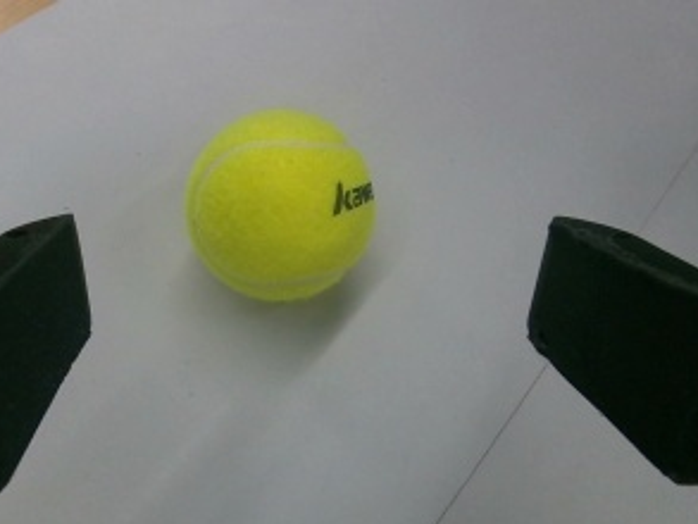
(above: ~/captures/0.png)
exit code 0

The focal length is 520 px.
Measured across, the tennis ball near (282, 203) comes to 0.06 m.
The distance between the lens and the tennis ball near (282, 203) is 0.15 m.
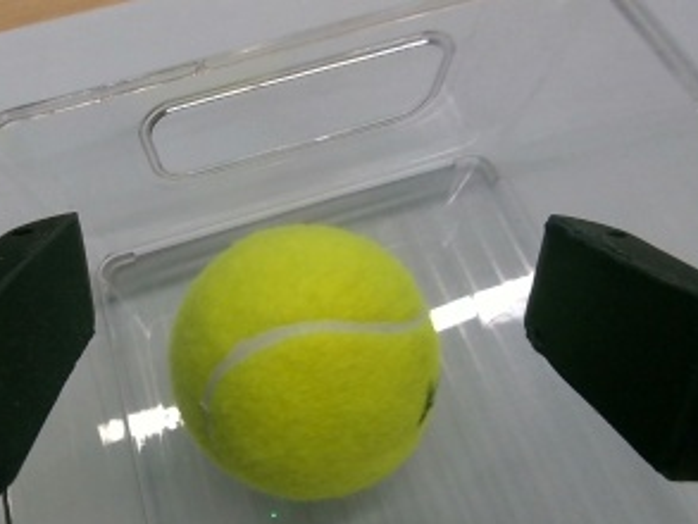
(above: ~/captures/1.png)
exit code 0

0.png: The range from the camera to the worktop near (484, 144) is 0.25 m.
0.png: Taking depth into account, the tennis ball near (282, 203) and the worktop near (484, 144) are 0.14 m apart.
